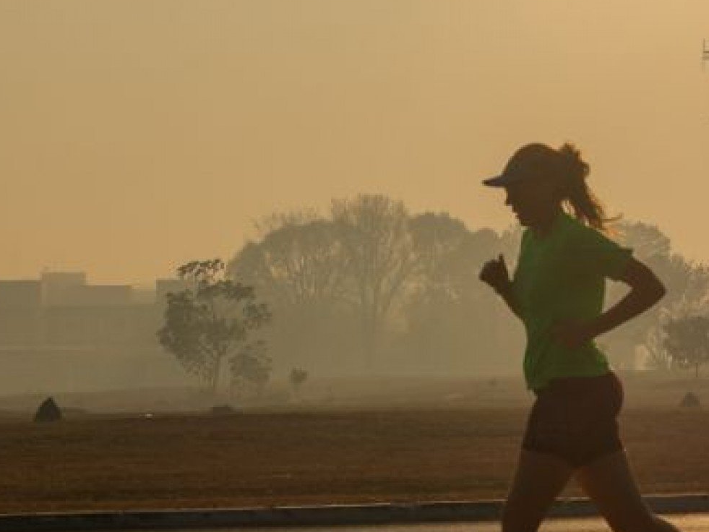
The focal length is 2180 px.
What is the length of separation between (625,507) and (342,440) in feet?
103

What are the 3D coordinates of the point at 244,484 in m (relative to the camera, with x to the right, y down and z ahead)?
(-1.31, 2.62, 26.08)

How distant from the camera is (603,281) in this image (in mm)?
8794

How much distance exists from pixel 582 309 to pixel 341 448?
28905 mm

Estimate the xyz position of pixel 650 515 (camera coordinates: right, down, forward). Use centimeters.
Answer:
(120, 101, 884)

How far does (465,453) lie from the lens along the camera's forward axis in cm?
3501

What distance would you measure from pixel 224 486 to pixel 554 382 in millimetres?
17396

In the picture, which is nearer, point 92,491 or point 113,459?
point 92,491

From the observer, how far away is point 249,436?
134 feet

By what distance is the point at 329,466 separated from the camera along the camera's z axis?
101 feet

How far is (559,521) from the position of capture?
63.9 ft

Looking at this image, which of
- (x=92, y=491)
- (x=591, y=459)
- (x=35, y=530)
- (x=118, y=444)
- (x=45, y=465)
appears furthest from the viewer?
(x=118, y=444)

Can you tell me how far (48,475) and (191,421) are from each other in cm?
1661

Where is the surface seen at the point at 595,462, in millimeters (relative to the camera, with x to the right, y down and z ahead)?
(962, 782, 8688)

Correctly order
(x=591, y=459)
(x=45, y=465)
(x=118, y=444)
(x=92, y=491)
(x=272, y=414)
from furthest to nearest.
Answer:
(x=272, y=414)
(x=118, y=444)
(x=45, y=465)
(x=92, y=491)
(x=591, y=459)

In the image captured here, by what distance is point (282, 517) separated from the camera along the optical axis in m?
20.0

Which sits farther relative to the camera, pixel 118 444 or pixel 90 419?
pixel 90 419

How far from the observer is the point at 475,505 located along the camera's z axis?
20.2 meters

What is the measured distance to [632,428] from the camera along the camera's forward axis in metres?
43.7

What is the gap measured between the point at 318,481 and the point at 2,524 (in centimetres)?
784

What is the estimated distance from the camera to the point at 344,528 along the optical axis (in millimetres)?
18926

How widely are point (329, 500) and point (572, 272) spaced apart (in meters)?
13.6

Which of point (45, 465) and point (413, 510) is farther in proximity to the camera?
point (45, 465)
